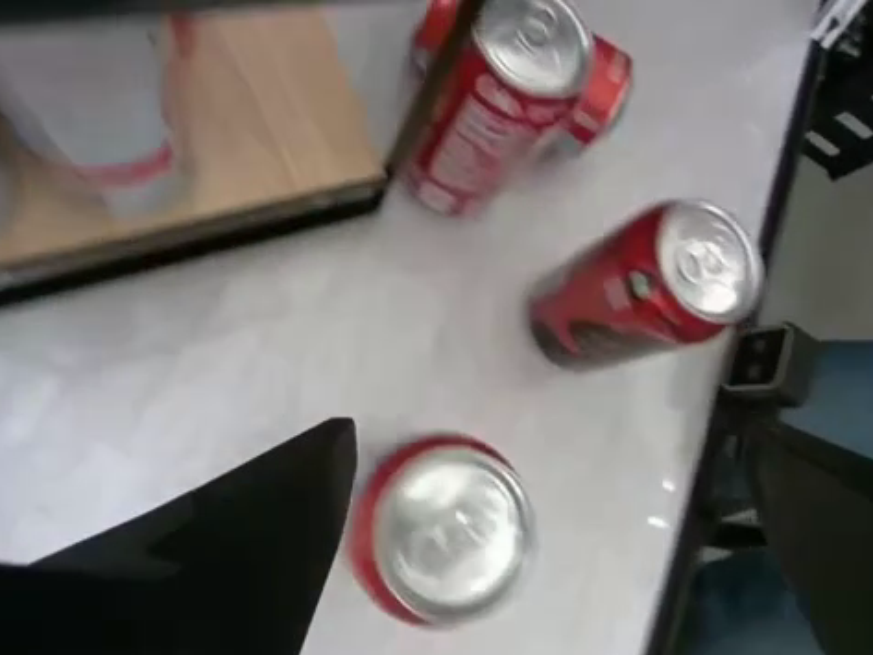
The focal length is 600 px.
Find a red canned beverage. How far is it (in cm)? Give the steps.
Pixel: (663, 283)
Opposite edges: (615, 232), (672, 347)
Apparent size = sqrt((672 - 615)^2 + (347 - 232)^2) = 128 px
True size ≈ 5.6 cm
Distance = focal length * true size / apparent size = 600 * 5.6 / 128 = 26.2 cm
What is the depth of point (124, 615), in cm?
5.0
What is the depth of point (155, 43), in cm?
16.9
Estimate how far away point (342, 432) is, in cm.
9.8
